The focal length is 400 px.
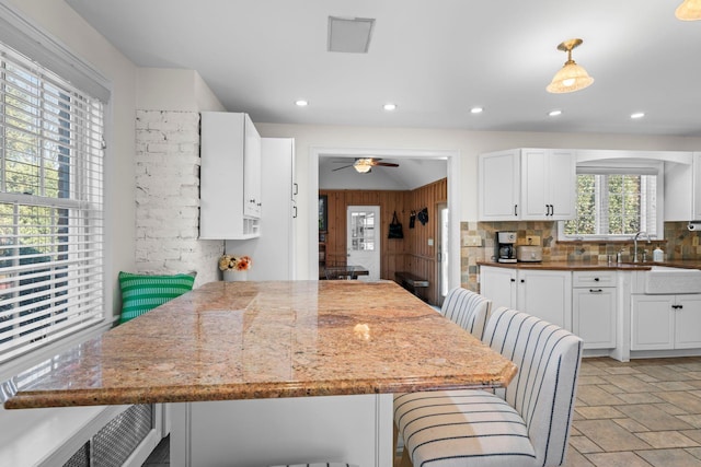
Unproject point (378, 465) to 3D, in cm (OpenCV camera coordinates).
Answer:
(8, 66, 112)

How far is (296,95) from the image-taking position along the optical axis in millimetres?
3400

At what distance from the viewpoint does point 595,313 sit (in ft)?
13.1

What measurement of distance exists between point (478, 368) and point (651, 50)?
2746mm

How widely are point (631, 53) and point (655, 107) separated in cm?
158

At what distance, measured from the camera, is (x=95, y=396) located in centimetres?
77

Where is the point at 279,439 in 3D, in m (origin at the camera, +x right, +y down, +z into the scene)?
(-0.20, 0.57, 1.10)

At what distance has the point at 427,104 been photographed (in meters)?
3.65

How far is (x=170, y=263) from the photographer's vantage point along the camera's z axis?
2764 mm

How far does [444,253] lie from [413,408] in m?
5.63

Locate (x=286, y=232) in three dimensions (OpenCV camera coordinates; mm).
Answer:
(-616, -11, 3818)

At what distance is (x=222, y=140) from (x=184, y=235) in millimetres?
755

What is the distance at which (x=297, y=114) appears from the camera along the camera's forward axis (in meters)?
3.94

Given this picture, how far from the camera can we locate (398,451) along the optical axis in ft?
7.70

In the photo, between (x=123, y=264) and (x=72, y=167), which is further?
(x=123, y=264)

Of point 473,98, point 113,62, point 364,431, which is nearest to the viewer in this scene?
point 364,431

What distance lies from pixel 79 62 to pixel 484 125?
145 inches

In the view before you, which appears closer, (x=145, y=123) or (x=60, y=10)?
(x=60, y=10)

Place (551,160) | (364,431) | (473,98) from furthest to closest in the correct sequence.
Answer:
(551,160) → (473,98) → (364,431)

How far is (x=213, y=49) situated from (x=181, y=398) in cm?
238

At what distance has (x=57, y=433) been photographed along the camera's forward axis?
1364 mm

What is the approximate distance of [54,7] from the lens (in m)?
1.94

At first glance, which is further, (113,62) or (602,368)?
(602,368)
